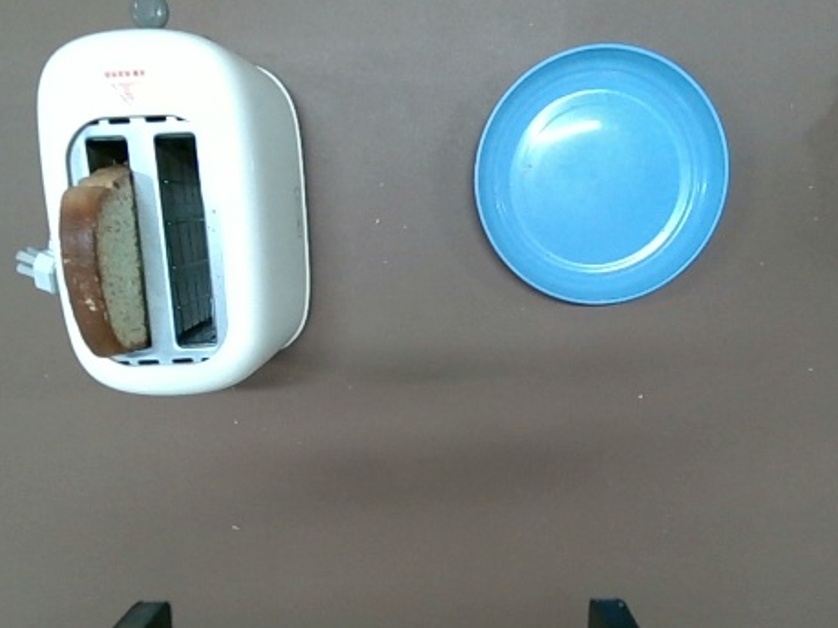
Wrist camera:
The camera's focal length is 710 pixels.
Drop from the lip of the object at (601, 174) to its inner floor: 1.4 centimeters
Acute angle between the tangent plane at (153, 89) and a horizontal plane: 6°
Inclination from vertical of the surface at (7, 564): 90°
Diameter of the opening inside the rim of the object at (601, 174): 18.4 centimeters
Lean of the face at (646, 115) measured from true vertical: 87°
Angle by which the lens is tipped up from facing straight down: 10°
